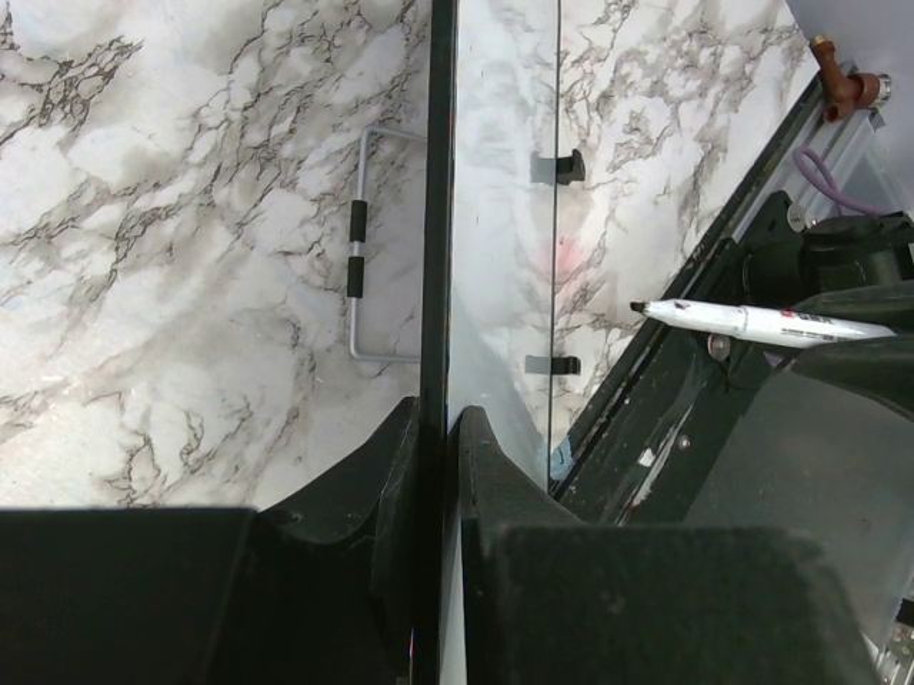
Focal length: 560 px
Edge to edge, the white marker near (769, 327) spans 0.01 meters.
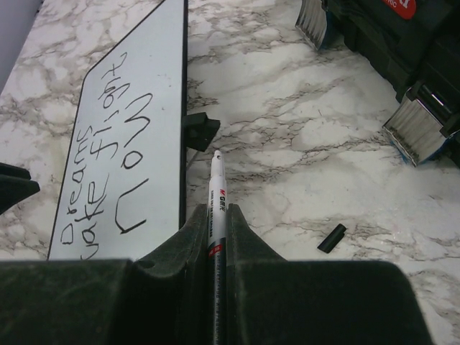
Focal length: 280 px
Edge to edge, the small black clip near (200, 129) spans 0.04 meters.
